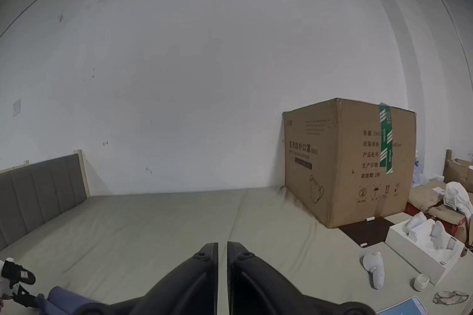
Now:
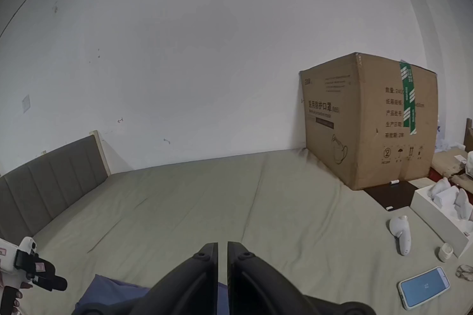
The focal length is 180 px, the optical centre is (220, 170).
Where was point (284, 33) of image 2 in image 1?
[271, 74]
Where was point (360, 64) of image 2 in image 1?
[340, 109]
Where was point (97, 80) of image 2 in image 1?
[88, 99]
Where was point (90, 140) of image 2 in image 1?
[73, 158]
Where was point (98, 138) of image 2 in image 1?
[81, 157]
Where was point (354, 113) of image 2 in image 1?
[332, 156]
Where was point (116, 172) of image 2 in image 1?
[95, 195]
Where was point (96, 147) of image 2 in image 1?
[78, 167]
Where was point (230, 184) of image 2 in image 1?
[208, 219]
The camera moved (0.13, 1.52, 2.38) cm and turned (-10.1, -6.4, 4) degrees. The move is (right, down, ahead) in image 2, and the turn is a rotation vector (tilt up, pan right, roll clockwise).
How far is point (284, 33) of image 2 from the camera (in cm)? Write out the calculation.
In image 1: (271, 74)
Lens distortion: too large to triangulate
Estimated depth ≈ 86.2 cm
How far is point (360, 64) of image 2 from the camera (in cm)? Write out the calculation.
In image 1: (340, 109)
Lens distortion: too large to triangulate
Estimated depth ≈ 39.9 cm
